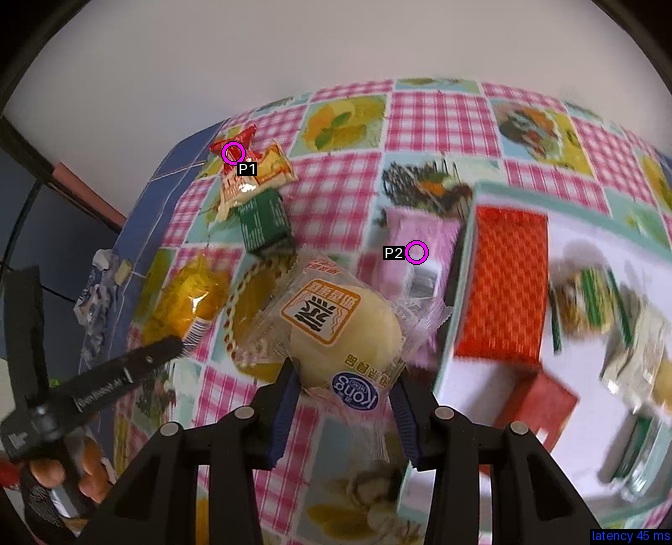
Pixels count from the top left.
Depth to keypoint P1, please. 271 millimeters from the camera.
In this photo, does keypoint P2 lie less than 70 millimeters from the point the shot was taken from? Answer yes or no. No
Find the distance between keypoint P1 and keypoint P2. About 246 millimeters, straight-line.
